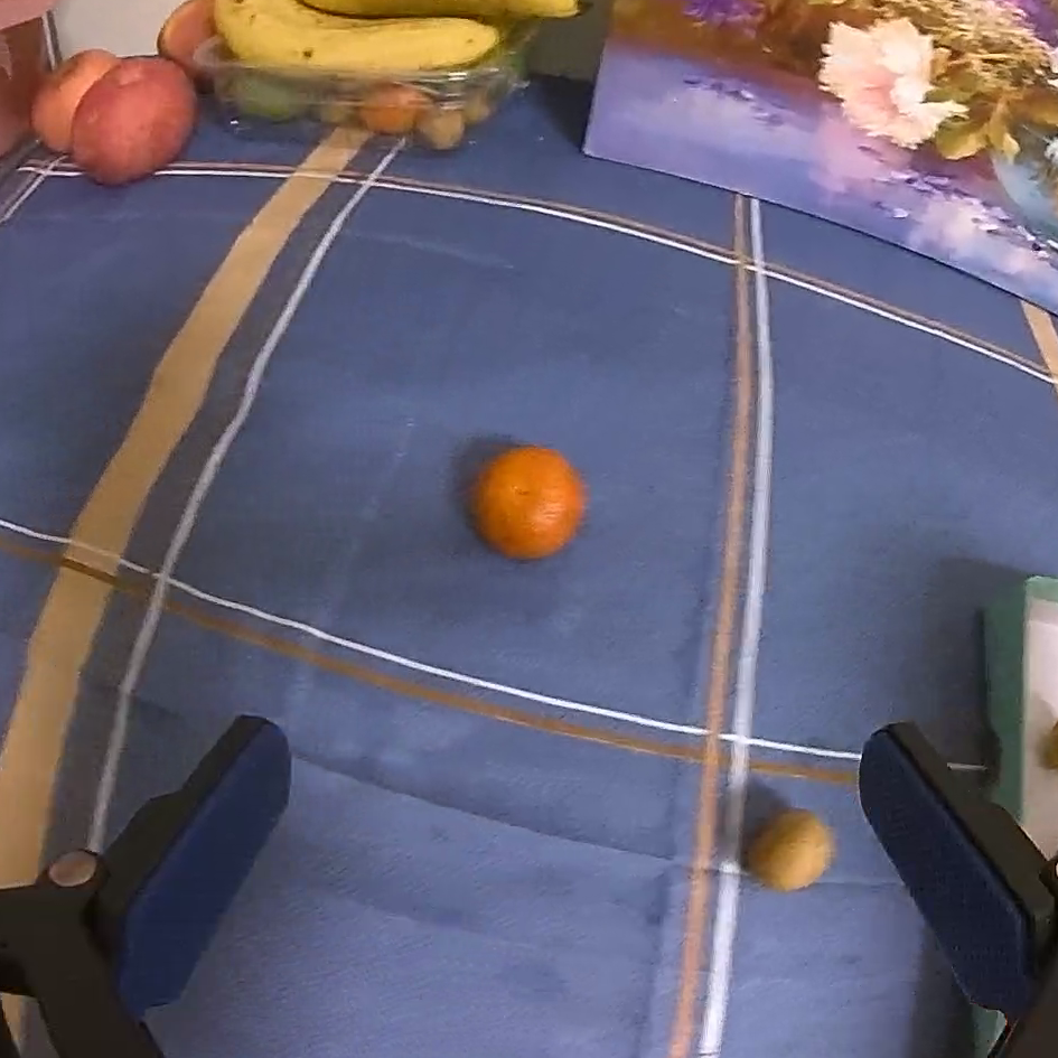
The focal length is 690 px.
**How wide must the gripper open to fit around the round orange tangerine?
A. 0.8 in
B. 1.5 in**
B. 1.5 in

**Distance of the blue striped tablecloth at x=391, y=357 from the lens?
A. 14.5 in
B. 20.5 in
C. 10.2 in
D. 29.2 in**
C. 10.2 in

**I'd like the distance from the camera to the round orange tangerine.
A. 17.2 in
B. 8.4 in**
B. 8.4 in

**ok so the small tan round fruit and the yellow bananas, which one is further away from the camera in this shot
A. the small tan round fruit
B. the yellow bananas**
B. the yellow bananas

